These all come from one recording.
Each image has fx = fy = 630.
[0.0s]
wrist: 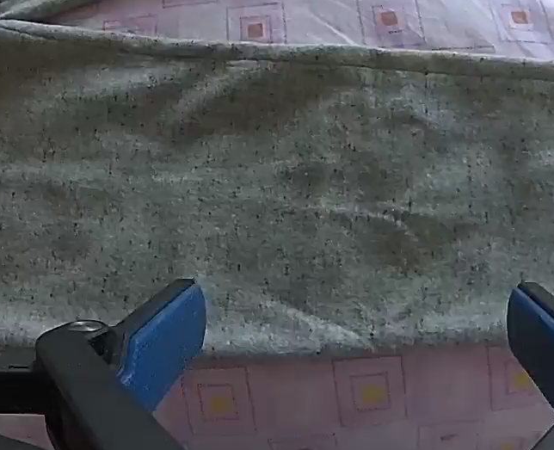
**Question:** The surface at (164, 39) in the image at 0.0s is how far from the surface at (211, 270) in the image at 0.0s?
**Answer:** 5.6 in

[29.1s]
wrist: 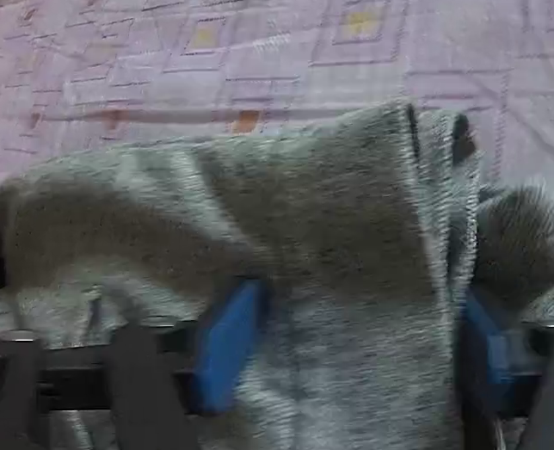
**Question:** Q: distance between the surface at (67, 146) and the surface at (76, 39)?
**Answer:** 3.2 in

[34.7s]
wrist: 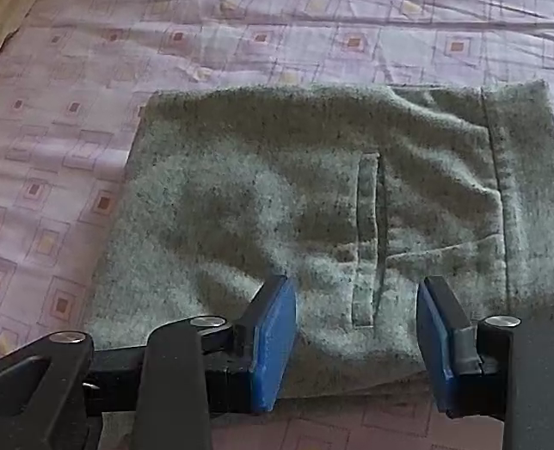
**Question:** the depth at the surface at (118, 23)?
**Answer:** 23.5 in

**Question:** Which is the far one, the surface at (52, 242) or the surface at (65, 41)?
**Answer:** the surface at (65, 41)

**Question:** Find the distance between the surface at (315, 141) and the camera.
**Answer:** 15.4 in

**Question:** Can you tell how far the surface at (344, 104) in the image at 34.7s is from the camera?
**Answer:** 15.2 in

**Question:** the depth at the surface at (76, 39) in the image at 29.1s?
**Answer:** 14.0 in

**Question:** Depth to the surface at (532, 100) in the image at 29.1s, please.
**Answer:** 7.0 in

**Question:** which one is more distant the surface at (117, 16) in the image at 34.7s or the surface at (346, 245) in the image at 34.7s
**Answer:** the surface at (117, 16) in the image at 34.7s

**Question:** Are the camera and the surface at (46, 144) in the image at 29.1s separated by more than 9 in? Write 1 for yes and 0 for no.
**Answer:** 1

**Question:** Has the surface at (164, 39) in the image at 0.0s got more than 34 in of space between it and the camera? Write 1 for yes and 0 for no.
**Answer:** 0

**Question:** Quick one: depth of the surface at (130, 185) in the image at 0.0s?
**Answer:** 14.3 in

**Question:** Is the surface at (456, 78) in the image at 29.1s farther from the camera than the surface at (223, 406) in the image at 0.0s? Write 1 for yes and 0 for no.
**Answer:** 0

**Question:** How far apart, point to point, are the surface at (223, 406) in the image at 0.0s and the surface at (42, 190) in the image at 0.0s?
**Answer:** 6.4 in

